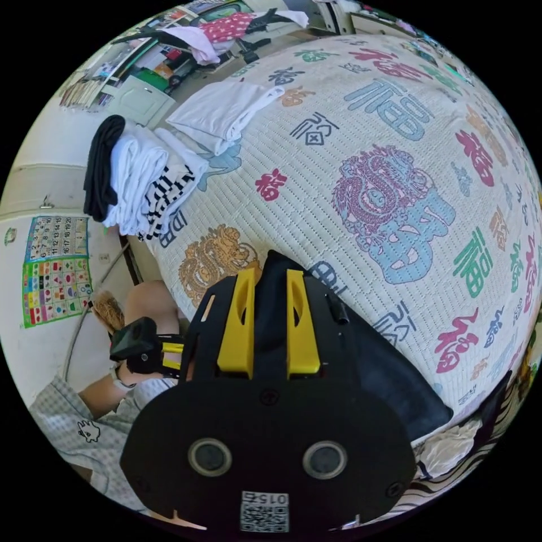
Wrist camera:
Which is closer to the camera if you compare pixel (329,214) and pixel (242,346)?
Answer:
pixel (242,346)
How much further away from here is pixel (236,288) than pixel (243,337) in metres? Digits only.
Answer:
0.029
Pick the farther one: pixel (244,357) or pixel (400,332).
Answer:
pixel (400,332)
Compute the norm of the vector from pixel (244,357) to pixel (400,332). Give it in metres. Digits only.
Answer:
0.147
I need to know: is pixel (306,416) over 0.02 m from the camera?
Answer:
yep
